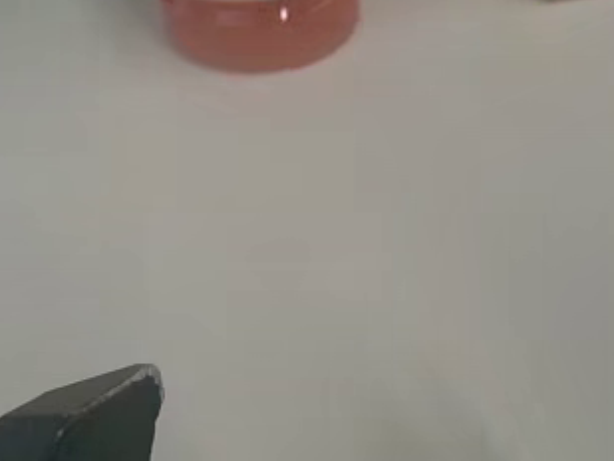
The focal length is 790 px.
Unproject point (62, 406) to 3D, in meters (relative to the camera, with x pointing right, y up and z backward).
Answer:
(-0.025, -0.018, -0.080)

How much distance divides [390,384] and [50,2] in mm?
191

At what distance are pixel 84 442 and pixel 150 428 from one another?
21 millimetres

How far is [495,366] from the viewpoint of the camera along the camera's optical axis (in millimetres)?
158

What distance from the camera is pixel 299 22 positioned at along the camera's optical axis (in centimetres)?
23.4

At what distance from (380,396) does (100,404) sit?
0.083 m

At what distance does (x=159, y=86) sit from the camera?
23.8 cm

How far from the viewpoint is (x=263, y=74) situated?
0.240 meters

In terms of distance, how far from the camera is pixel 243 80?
9.37 inches

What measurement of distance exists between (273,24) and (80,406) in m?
0.172

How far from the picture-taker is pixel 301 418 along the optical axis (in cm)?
15.3

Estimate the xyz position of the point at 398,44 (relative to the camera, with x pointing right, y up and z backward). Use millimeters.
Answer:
(28, 57, -248)

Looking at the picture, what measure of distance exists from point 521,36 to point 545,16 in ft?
0.047

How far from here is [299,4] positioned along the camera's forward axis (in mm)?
230

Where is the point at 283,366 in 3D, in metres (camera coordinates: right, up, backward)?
(-0.005, -0.028, -0.162)

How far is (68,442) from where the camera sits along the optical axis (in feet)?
0.240

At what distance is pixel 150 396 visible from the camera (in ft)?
0.320
